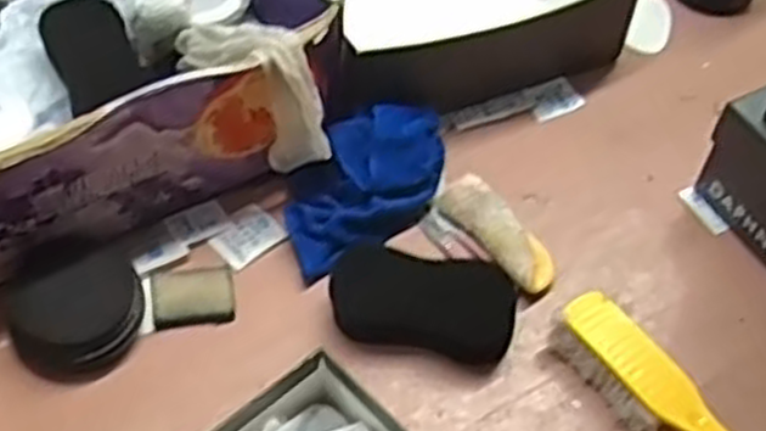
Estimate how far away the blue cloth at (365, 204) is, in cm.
73.4
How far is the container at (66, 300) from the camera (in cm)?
68.5
